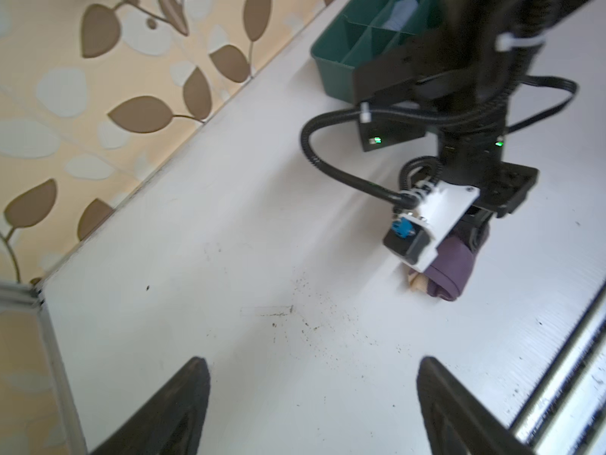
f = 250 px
The distance between the lens and pixel (553, 421) is 0.248 metres.
Between pixel (413, 207) and pixel (317, 429), the greater distance from the camera belongs to pixel (317, 429).
Measured from the camera, the farther of pixel (434, 112) and pixel (303, 29) is pixel (303, 29).
The estimated depth of pixel (346, 253) from the camera is 0.381 metres.
The actual distance between pixel (413, 207) and pixel (205, 323) is close to 0.348 metres.
